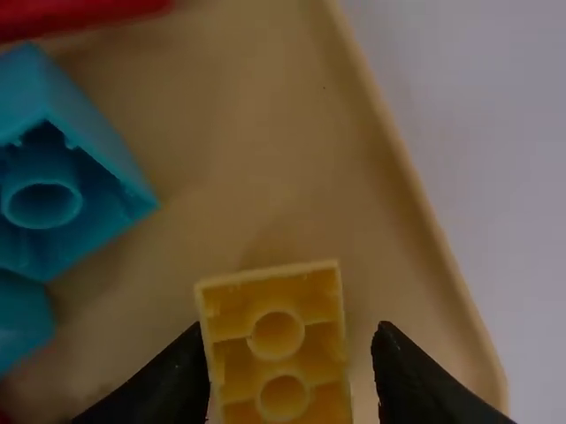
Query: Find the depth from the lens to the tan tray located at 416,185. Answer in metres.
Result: 0.099 metres
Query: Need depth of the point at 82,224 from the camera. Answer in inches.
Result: 3.1 inches
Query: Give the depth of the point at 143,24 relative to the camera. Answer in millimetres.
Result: 86 millimetres
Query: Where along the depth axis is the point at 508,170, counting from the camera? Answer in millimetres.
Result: 111 millimetres
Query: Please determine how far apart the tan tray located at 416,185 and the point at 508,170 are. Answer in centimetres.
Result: 3.7 centimetres
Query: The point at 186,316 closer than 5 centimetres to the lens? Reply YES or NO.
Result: NO
